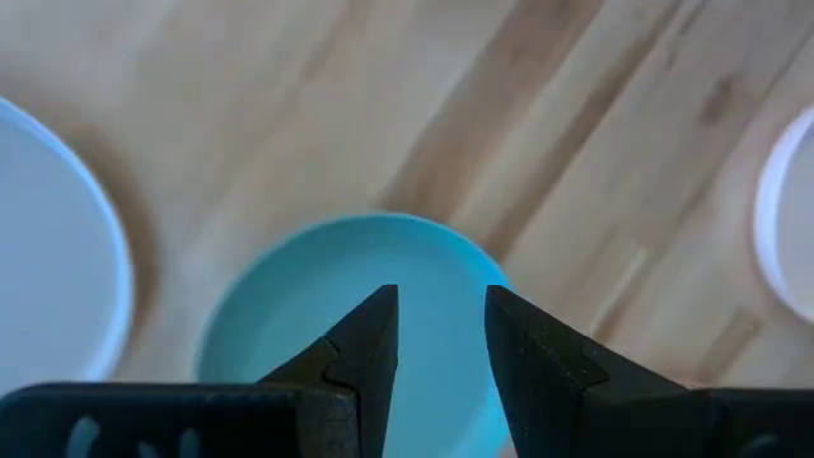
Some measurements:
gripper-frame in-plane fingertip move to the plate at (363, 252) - left by 4 centimeters, down by 3 centimeters
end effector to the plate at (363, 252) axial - 12 centimeters
